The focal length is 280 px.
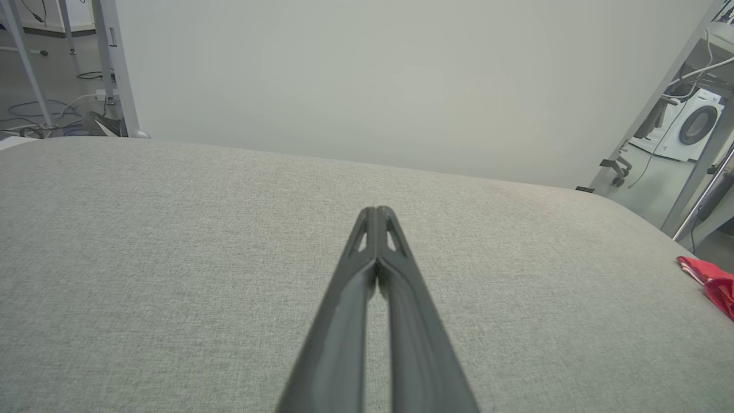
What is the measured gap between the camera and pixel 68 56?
1599 mm

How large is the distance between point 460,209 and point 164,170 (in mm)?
374

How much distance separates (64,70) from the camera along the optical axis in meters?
1.45

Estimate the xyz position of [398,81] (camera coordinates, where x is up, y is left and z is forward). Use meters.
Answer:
(0.249, -0.070, 0.601)

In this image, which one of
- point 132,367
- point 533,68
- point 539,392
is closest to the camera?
point 132,367

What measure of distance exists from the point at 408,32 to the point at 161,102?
21.44 inches

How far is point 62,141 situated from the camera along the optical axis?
356mm

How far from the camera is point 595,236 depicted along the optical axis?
0.40 m

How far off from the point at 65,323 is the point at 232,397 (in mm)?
121

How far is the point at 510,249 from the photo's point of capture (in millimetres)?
325

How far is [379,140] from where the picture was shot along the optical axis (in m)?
0.68

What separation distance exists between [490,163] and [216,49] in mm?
679

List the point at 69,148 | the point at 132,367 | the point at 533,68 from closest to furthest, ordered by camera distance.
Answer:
the point at 132,367 → the point at 69,148 → the point at 533,68

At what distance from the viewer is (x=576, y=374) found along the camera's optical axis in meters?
0.21

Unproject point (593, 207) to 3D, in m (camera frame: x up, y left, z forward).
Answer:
(-0.018, -0.423, 0.509)

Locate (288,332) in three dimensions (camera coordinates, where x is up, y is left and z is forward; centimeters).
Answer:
(-9.5, 5.5, 19.5)

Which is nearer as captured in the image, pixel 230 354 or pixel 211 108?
pixel 230 354

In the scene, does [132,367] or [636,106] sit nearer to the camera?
[132,367]

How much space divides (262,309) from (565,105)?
765 mm

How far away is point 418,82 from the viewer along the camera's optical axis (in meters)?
0.60

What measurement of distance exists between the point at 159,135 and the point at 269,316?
0.64 meters

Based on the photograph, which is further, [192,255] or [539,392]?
[192,255]

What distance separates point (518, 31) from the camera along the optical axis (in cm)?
55.5
